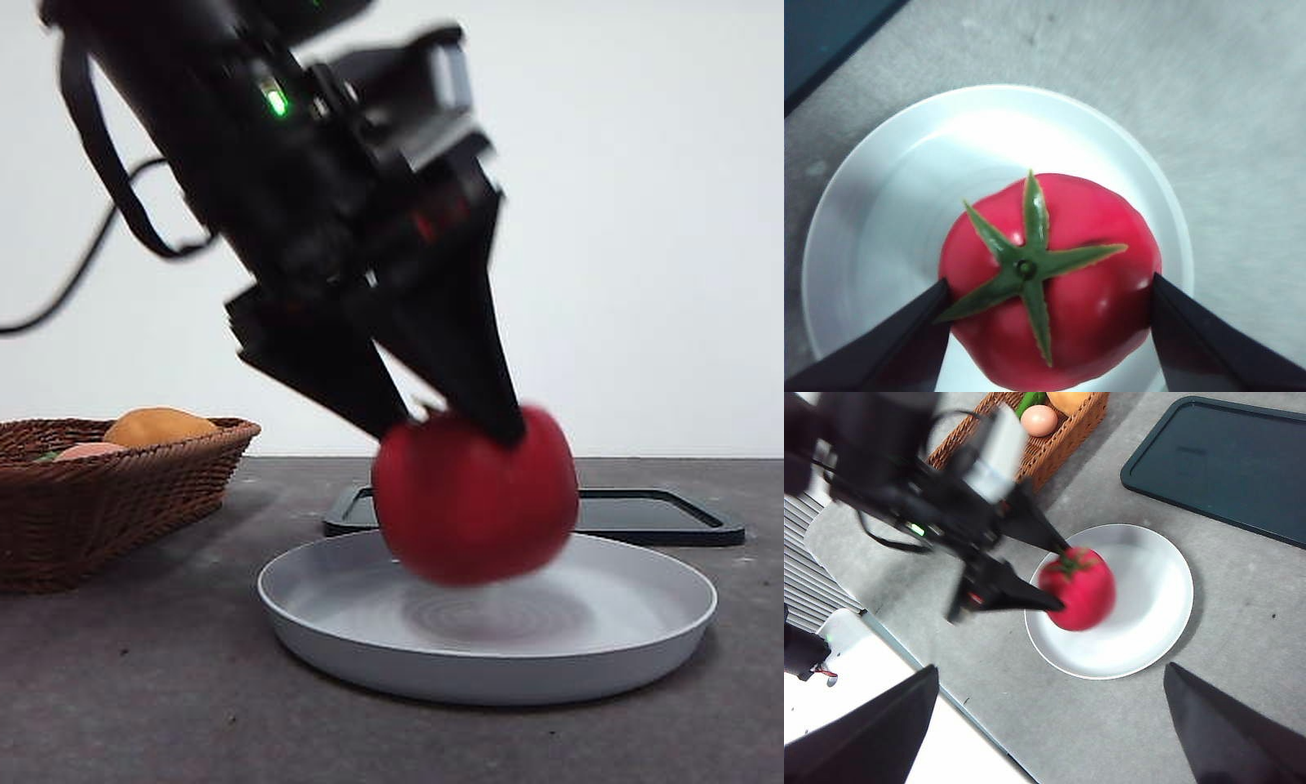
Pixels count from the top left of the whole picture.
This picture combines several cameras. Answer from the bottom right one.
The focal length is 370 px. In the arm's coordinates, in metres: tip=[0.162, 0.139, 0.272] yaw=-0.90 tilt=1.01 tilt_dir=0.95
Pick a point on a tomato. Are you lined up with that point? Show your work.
Tomato: at (1078, 588)
Spot straight below the gripper: (1167, 770)
Gap right in the picture ~ -0.037 m
Gap up in the picture ~ 0.129 m
Picture right, in the arm's axes = (cos(yaw), sin(yaw)) = (cos(-0.90), sin(-0.90)) = (0.622, -0.783)
Picture up, in the arm's axes = (-sin(yaw), cos(yaw)) = (0.783, 0.622)
Move = gap right * picture right + gap up * picture up = -0.037 * (0.622, -0.783) + 0.129 * (0.783, 0.622) = (0.078, 0.109) m
New position = tip + move = (0.162, 0.139) + (0.078, 0.109) = (0.240, 0.248) m
Distance to move = sqrt(0.078**2 + 0.109**2) = 0.134 m
Lined up (within 0.02 m)? 0.134 >= 0.02, so no
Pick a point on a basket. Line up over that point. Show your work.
Basket: at (1056, 441)
Spot straight below the gripper: (1167, 770)
Gap right in the picture ~ -0.065 m
Gap up in the picture ~ 0.377 m
Picture right, in the arm's axes = (cos(yaw), sin(yaw)) = (cos(-0.90), sin(-0.90)) = (0.622, -0.783)
Picture up, in the arm's axes = (-sin(yaw), cos(yaw)) = (0.783, 0.622)
Move = gap right * picture right + gap up * picture up = -0.065 * (0.622, -0.783) + 0.377 * (0.783, 0.622) = (0.255, 0.285) m
New position = tip + move = (0.162, 0.139) + (0.255, 0.285) = (0.417, 0.424) m
Distance to move = sqrt(0.255**2 + 0.285**2) = 0.382 m
Lined up before the move (within 0.02 m)? 0.382 >= 0.02, so no
